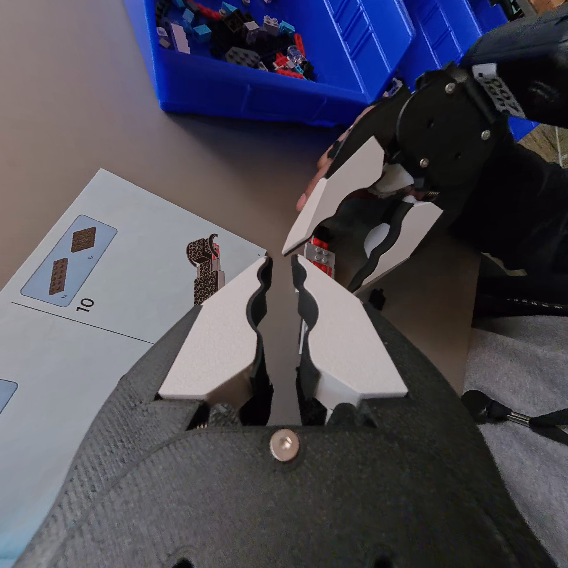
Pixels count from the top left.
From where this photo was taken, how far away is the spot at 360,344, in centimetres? 7.8 cm from the camera.
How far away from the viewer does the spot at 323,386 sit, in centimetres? I'd say 6.9 cm.
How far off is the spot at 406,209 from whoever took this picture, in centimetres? The camera is 18.2 cm from the spot at 406,209.
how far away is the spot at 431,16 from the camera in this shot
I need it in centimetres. 36.0 cm from the camera.
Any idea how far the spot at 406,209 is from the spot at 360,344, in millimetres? I get 146 mm.
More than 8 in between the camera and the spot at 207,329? Nope
